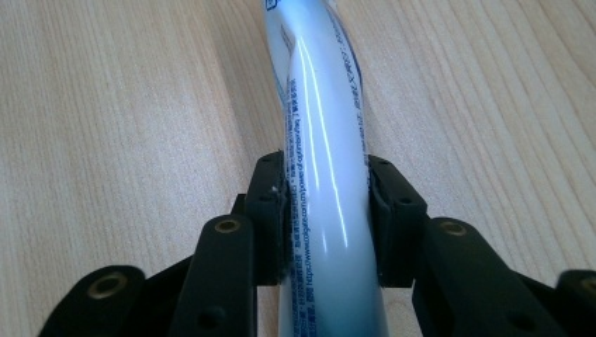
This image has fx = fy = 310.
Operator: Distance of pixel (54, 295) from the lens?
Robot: approx. 11.2cm
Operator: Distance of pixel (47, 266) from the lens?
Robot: approx. 11.4cm
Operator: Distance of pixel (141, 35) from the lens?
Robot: approx. 13.4cm
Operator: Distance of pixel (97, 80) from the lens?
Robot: approx. 13.0cm
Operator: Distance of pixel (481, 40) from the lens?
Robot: approx. 13.1cm
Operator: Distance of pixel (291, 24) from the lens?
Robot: approx. 9.1cm
